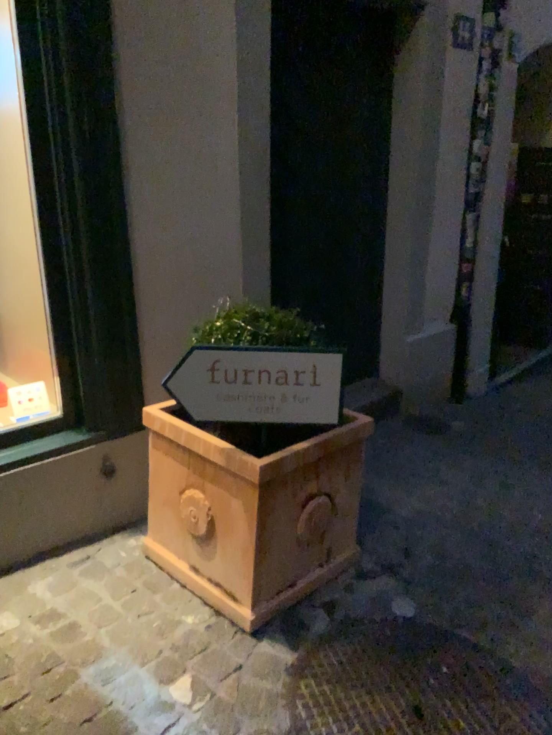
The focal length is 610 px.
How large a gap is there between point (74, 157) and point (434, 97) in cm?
210

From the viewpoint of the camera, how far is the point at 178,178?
7.52 feet

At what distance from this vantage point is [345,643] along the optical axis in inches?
71.7

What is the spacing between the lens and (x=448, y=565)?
7.29 ft

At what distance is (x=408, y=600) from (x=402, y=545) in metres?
0.31

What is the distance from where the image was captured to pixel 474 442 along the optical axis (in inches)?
133

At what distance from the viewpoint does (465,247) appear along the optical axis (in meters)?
3.85

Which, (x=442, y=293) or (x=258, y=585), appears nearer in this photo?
(x=258, y=585)

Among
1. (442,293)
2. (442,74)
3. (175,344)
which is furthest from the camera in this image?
(442,293)

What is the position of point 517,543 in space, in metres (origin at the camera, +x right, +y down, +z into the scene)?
(0.94, 0.71, 2.39)

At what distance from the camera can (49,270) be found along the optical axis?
2.10 meters

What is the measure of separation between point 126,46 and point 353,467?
5.23 ft

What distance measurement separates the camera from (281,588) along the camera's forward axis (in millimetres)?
1953

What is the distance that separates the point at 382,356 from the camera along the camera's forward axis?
3727 millimetres

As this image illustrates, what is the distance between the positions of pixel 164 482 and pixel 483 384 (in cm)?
288

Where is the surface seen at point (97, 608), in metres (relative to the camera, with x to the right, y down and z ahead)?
(-0.54, 0.76, 1.88)

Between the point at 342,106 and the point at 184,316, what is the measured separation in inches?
59.0

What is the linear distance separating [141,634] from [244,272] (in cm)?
148

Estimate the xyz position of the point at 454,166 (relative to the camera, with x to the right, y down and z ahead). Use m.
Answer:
(1.04, -1.12, 3.56)

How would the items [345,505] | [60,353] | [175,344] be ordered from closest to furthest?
[345,505] < [60,353] < [175,344]

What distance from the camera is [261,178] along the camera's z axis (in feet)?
8.52

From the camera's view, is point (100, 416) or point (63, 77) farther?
point (100, 416)
